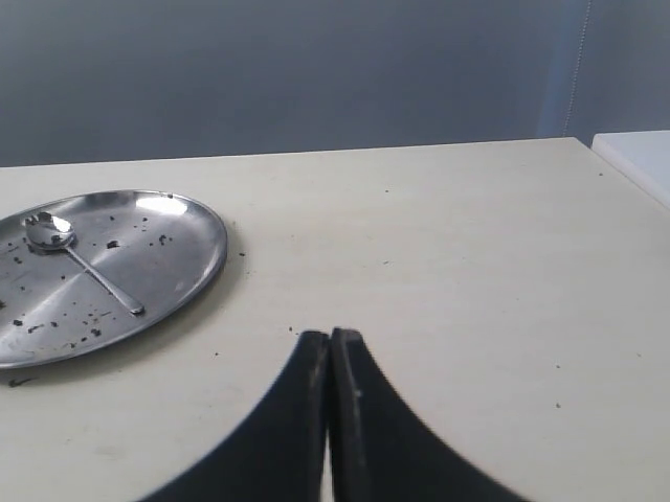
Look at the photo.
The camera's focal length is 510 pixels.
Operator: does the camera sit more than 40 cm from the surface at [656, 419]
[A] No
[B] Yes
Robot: A
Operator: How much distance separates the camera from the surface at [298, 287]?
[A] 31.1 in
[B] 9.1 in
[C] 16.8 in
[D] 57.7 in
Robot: C
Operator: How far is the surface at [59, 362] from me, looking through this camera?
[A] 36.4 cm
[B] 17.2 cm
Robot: A
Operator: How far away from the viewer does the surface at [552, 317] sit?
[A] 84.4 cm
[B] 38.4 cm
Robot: B
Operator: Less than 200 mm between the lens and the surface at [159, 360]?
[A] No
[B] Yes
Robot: A
